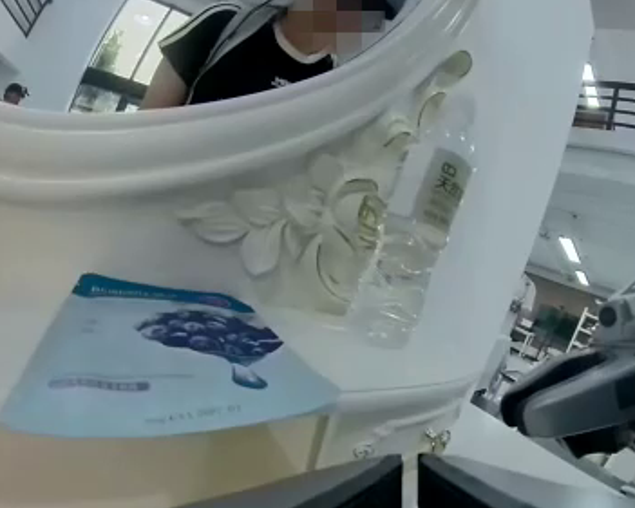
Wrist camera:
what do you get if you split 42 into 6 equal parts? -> each part is 7.
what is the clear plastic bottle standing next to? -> it's next to a light blue packet with a picture of dark berries on it.
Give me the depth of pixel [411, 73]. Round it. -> 24 centimetres
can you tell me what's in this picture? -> a white vanity with carved flowers and a mirror, holding a light blue packet and a clear plastic bottle, with a robot gripper at the bottom edge and a bright indoor space behind.
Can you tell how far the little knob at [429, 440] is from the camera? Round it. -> 16 centimetres
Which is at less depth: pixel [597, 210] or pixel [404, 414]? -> Pixel [404, 414]
